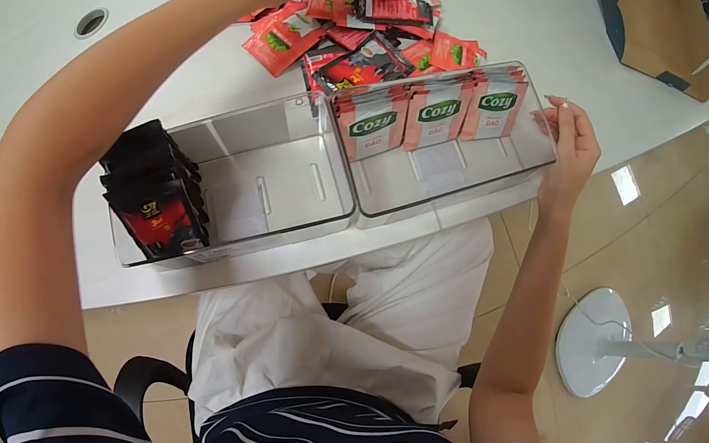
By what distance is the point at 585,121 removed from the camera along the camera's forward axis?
0.310 m

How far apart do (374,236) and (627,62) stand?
20.91 inches

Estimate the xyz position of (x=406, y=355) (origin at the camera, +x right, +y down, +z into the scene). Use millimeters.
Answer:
(75, 189, 465)

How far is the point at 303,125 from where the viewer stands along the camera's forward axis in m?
0.345

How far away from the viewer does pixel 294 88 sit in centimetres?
36.4

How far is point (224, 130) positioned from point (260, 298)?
10.80 inches

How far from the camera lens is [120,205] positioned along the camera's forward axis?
0.786ft

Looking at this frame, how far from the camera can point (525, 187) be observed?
0.361m

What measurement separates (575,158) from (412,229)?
189mm

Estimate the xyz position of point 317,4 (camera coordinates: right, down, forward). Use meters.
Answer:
(-0.040, -0.260, 0.366)

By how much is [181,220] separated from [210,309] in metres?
0.302

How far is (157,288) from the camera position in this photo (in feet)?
1.045

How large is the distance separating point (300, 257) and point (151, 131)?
0.177 metres

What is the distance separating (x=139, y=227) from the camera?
25.4 centimetres

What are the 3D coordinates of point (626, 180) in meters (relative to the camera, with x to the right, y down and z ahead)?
(1.247, -0.136, 1.249)

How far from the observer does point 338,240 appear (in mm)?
336

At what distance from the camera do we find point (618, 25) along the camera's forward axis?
1.282 feet
